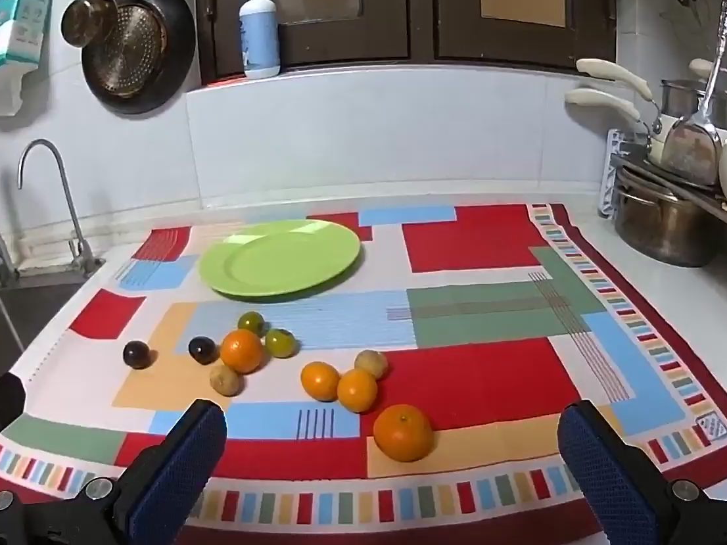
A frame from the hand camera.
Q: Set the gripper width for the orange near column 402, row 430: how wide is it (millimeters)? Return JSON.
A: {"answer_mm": 38}
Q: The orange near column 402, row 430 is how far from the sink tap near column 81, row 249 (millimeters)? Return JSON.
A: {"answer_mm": 639}
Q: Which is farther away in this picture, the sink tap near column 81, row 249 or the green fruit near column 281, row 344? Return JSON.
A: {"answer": "sink tap"}
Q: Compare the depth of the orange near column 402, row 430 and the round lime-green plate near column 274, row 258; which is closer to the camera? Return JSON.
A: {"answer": "orange"}
